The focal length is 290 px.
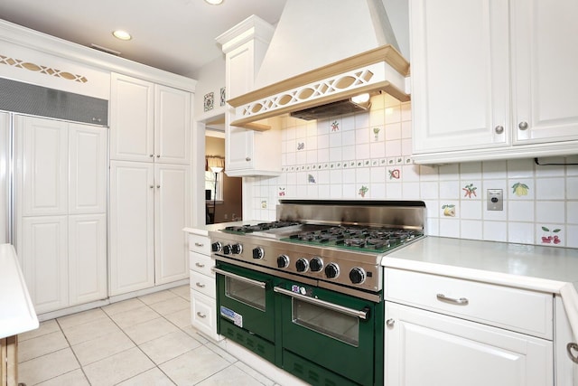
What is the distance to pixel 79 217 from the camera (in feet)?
8.89

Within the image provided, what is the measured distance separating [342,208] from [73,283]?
2555 millimetres

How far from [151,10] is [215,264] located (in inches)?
83.0

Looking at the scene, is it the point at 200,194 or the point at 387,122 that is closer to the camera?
the point at 387,122

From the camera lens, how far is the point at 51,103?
2.55 meters

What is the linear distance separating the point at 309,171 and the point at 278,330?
3.85 ft

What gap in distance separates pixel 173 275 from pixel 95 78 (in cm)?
219

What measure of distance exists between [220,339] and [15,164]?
219 centimetres

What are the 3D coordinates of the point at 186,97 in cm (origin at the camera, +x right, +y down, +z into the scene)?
(-121, -113, 343)

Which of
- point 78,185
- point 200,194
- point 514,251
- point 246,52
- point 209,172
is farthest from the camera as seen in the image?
point 209,172

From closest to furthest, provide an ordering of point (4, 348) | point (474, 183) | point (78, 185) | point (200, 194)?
point (4, 348) → point (474, 183) → point (78, 185) → point (200, 194)

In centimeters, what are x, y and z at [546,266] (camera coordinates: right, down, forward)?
(93, 26, 105)

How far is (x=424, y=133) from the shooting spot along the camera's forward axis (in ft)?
4.69

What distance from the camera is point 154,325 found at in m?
2.47

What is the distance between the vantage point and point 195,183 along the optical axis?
3.49 m

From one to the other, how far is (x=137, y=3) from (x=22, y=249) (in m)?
2.21

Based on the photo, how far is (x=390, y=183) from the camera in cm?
185

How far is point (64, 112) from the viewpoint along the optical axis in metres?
2.62

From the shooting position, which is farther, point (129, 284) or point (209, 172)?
point (209, 172)

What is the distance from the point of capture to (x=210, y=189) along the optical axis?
7.11 metres

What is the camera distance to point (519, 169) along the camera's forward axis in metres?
1.44

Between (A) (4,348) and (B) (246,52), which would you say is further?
(B) (246,52)

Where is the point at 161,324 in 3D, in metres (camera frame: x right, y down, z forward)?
(-1.10, 1.13, 2.50)
